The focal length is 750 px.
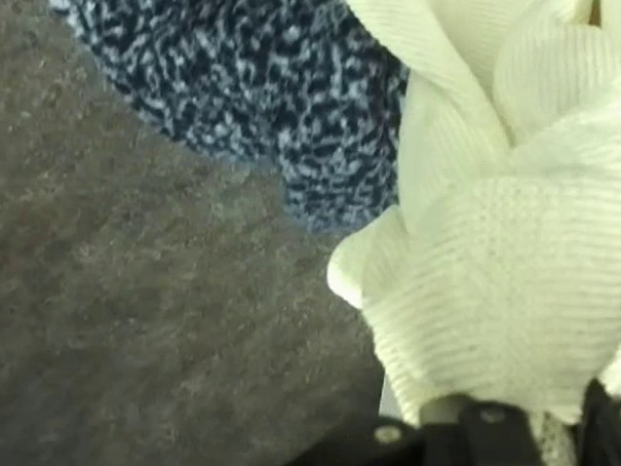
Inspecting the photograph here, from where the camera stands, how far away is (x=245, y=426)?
2290mm

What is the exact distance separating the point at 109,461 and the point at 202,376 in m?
0.61

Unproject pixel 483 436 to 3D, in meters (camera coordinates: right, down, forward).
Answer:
(0.028, 0.033, 0.117)

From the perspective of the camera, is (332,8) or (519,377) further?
(332,8)

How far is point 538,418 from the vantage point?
14.2cm

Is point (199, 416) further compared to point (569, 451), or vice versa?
point (199, 416)

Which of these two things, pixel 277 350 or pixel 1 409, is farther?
pixel 1 409

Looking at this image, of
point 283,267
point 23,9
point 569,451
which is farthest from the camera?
point 283,267

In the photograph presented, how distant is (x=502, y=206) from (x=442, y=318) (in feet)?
0.09

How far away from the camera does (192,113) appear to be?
465mm

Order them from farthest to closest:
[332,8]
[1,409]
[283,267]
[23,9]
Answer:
[1,409]
[283,267]
[23,9]
[332,8]

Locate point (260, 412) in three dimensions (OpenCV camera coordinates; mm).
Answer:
(-148, 535, 2234)

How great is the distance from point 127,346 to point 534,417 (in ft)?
6.97

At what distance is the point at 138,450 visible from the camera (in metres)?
2.47

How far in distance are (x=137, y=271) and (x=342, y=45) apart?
165.7 centimetres

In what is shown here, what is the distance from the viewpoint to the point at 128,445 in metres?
2.46

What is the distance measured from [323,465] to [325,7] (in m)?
0.34

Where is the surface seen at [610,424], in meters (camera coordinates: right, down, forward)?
(0.050, 0.032, 0.119)

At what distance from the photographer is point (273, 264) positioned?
1.87m

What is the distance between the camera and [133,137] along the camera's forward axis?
1731mm

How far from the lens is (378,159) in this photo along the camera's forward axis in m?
0.43

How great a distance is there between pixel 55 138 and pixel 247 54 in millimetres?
1467

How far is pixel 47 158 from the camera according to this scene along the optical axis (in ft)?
5.96
